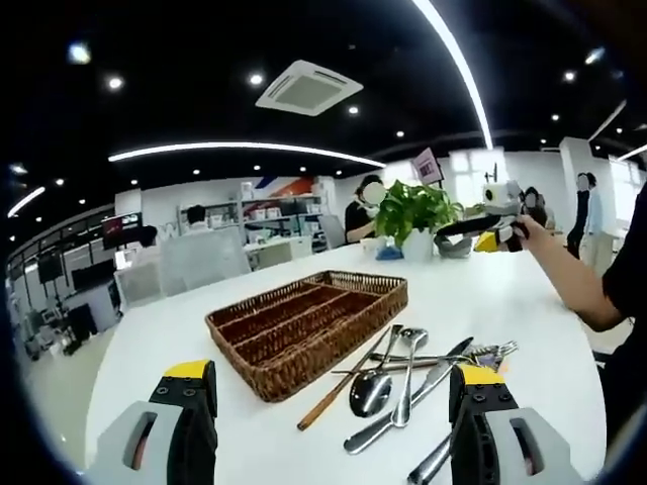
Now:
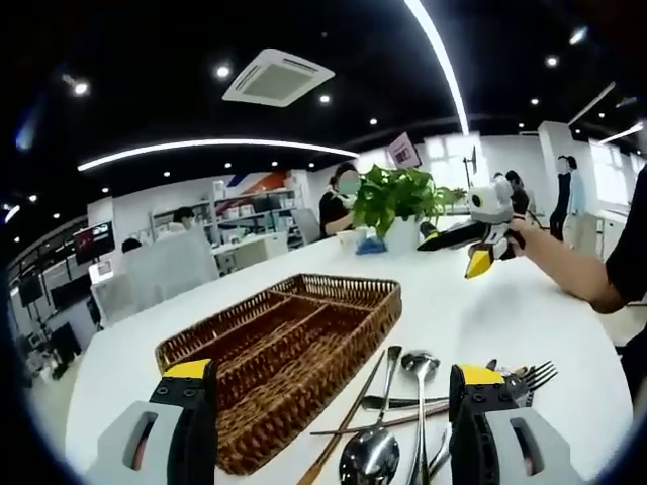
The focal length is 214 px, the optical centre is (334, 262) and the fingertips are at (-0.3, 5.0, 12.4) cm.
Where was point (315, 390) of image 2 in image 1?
[337, 346]
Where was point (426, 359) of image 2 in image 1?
[421, 333]
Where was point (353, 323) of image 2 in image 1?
[368, 306]
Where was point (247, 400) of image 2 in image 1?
[283, 353]
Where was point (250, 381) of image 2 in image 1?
[287, 339]
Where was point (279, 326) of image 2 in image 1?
[311, 306]
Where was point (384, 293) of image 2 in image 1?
[394, 286]
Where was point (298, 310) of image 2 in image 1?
[326, 295]
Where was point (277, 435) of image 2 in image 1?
[307, 372]
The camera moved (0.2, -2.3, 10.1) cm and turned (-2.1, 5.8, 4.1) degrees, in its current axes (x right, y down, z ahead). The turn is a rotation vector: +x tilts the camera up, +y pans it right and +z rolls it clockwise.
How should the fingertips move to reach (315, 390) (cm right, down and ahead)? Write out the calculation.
Match in image 1: (337, 346)
Lens distortion: too large to triangulate
Estimated depth ≈ 17.1 cm
Right of the camera ≈ -1.8 cm
Down from the camera ≈ 11.8 cm
Offset = (right, down, depth) - fingertips = (-1.8, 11.8, 17.1) - (-0.3, 5.0, 12.4) = (-1.5, 6.8, 4.7) cm
Between the fingers? no
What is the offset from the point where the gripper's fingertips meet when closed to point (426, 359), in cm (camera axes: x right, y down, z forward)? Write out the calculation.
Match in image 1: (421, 333)
Lens distortion: too large to triangulate
Estimated depth ≈ 20.1 cm
Right of the camera ≈ 10.1 cm
Down from the camera ≈ 10.7 cm
Offset = (right, down, depth) - fingertips = (10.1, 10.7, 20.1) - (-0.3, 5.0, 12.4) = (10.4, 5.7, 7.7) cm
Between the fingers? no
